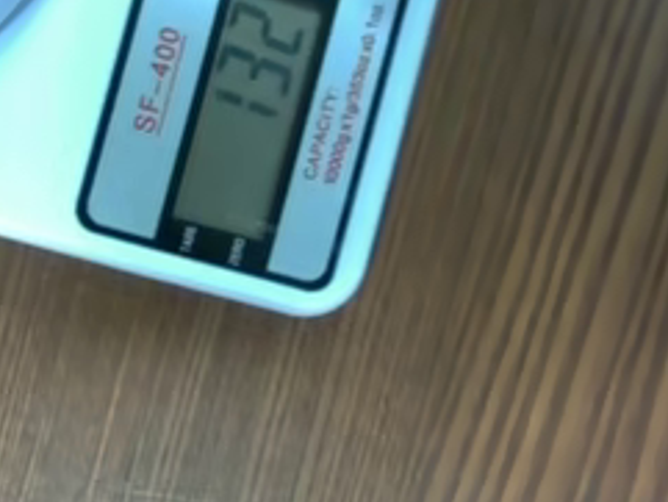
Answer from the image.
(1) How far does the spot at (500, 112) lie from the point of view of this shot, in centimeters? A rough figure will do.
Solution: 21 centimeters
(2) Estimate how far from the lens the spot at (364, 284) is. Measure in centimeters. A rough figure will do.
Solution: 21 centimeters
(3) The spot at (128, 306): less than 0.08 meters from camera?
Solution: No
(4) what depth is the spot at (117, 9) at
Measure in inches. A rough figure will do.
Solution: 7 inches
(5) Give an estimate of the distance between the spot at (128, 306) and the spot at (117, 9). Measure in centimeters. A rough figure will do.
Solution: 7 centimeters
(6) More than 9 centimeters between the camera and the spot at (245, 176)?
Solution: Yes
